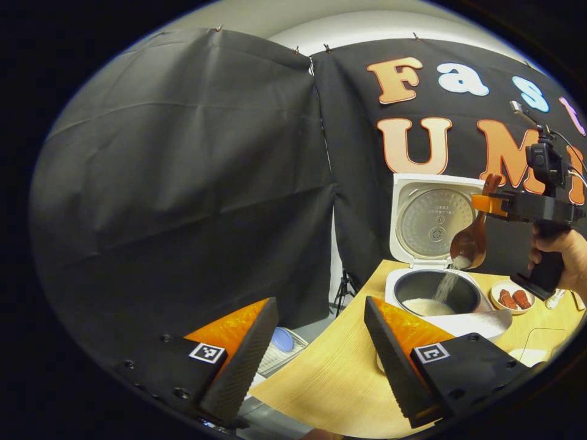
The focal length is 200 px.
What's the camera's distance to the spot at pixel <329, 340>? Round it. roughly 39 centimetres
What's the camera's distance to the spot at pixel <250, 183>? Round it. roughly 65 centimetres
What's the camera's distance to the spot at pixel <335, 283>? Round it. roughly 128 centimetres
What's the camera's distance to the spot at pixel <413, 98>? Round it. roughly 59 centimetres
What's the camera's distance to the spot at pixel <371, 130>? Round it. roughly 82 centimetres
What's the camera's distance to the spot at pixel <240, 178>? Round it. roughly 62 centimetres
